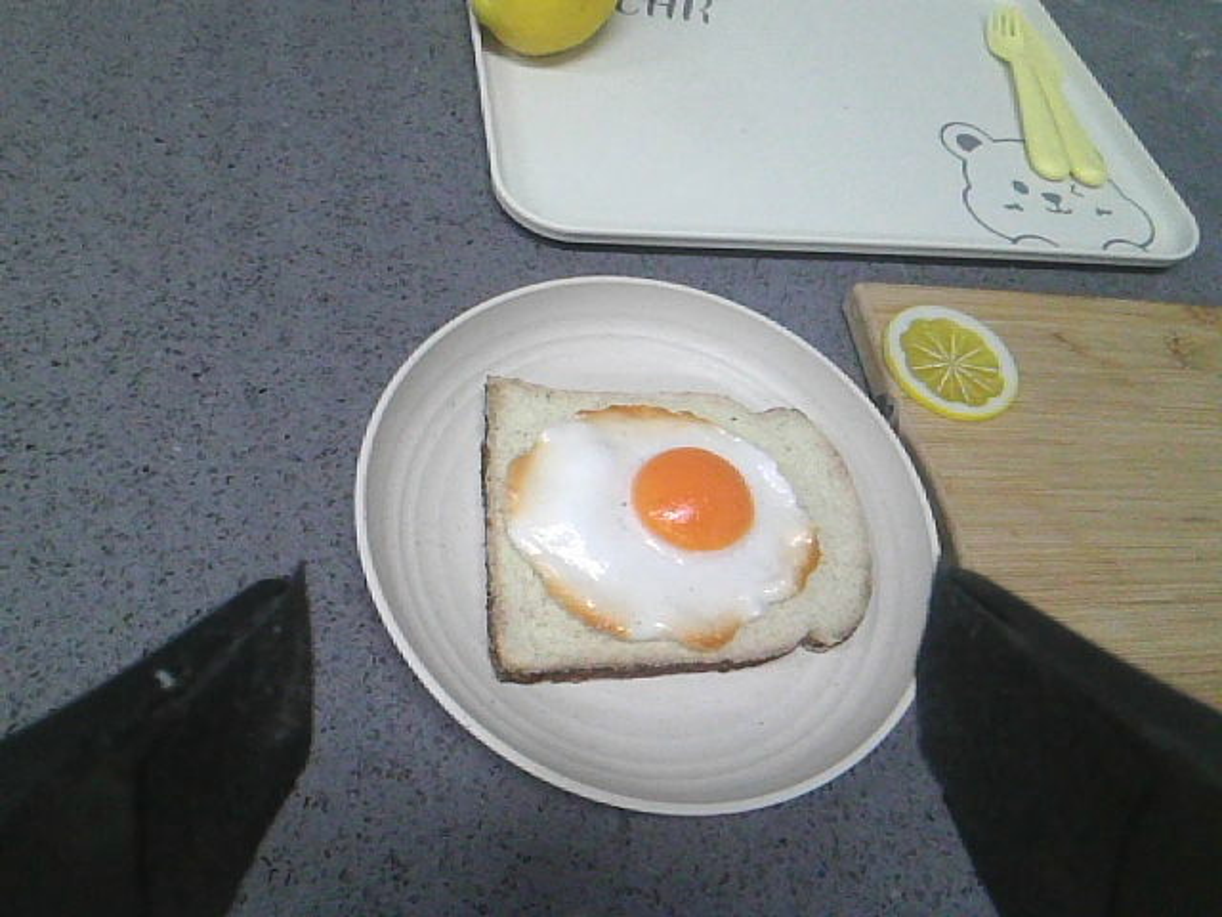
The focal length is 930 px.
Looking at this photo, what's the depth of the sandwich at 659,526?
Around 12.1 inches.
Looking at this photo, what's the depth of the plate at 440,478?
Around 12.8 inches.
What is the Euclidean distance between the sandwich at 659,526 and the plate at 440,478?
Around 3.1 inches, point to point.
